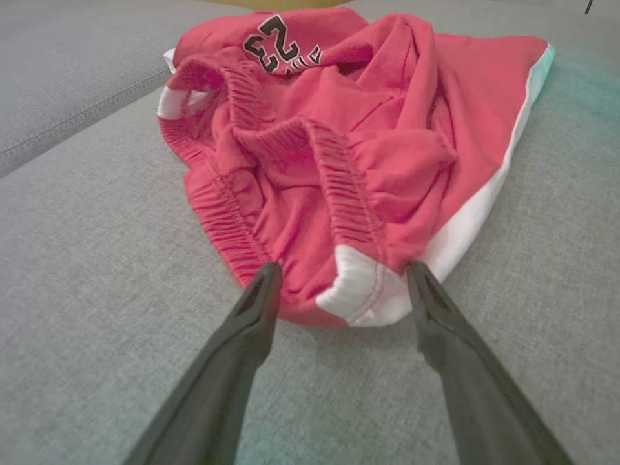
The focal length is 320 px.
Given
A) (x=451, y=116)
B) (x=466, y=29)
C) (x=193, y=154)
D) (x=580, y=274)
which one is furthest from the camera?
(x=466, y=29)

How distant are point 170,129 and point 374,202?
13.8 cm

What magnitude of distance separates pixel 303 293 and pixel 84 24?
2.360ft

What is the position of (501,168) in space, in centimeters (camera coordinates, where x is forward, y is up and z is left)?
(14.3, 3.0, -9.1)

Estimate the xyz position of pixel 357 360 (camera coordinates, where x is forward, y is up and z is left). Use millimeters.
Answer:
(107, -45, -17)

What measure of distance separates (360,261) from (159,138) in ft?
0.62

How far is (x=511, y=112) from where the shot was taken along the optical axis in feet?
0.57

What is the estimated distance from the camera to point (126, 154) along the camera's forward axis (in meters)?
0.22

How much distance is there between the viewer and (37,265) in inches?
6.24

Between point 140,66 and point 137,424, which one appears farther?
point 140,66

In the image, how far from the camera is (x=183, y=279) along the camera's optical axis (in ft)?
0.45

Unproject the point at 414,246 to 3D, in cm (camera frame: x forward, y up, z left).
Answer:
(11.3, -0.5, -3.9)

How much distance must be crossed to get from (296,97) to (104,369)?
163mm

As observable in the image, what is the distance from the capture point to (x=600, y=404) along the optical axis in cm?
9.1

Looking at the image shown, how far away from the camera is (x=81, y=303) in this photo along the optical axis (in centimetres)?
13.8

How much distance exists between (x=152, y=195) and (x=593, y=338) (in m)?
0.21

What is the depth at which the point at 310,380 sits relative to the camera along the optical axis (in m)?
0.10

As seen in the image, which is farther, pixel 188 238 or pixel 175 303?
pixel 188 238

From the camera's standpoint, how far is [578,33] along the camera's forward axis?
0.30m

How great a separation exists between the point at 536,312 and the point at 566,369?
2.2cm

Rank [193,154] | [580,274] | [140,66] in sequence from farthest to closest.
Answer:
[140,66], [193,154], [580,274]

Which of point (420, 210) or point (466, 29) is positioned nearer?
point (420, 210)

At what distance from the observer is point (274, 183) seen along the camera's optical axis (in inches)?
5.88
